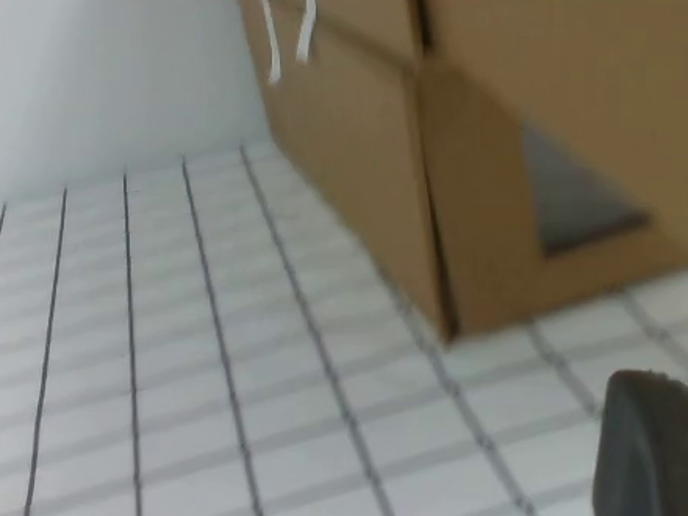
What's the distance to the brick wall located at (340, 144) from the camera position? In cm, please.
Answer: I can't see the brick wall here.
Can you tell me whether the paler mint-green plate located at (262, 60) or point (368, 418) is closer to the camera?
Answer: I can't see the paler mint-green plate here.
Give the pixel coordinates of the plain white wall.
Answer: (8, 13)
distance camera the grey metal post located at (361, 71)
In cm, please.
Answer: I don't see any grey metal post in this image.
